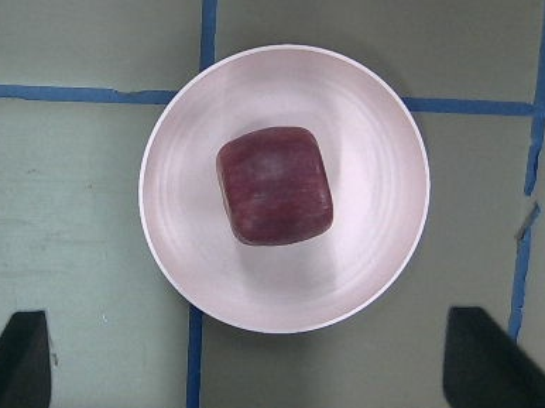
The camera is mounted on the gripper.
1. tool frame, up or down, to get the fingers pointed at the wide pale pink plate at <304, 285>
down
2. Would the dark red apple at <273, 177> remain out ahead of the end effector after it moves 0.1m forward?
yes
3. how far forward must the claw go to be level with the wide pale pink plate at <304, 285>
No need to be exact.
~0.30m
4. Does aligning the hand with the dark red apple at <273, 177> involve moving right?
yes
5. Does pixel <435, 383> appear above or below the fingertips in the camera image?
below
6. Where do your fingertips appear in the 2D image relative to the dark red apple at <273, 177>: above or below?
below
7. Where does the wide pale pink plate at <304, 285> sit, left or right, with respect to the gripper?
right
